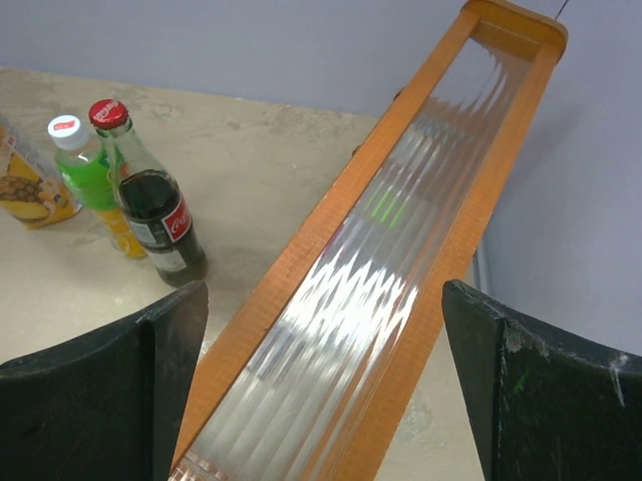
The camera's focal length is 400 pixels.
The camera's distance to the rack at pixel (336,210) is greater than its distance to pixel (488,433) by 15.5cm.
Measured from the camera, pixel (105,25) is 62.6cm away.
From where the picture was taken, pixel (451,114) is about 33.2cm away.
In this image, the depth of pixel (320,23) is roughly 59.5cm.
